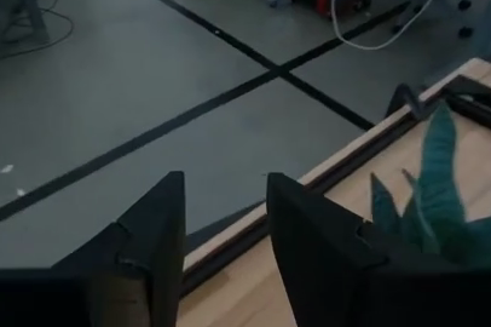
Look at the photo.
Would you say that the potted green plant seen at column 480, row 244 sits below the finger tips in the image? yes
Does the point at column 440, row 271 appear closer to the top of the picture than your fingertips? no
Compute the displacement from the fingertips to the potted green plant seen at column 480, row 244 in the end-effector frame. 21.6cm to the right, 13.5cm down, 15.9cm forward
